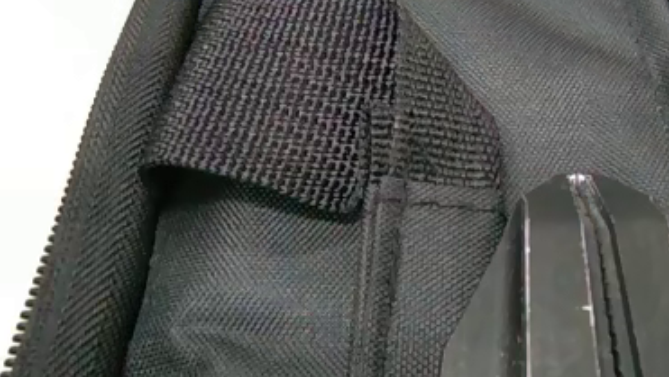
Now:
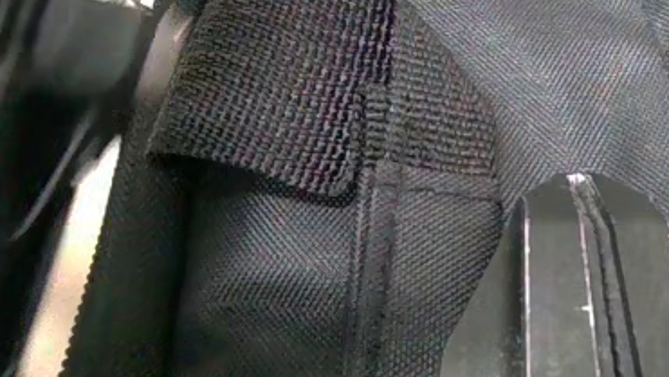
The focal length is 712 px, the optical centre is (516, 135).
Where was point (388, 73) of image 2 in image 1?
[392, 89]
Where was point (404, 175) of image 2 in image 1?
[409, 190]
